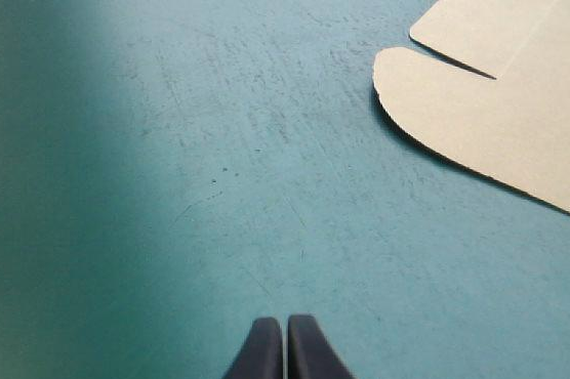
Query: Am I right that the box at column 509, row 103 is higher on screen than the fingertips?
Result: yes
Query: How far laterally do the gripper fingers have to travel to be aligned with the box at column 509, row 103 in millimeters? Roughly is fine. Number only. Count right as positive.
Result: 182
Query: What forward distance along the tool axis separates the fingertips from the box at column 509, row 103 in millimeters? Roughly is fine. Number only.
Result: 306
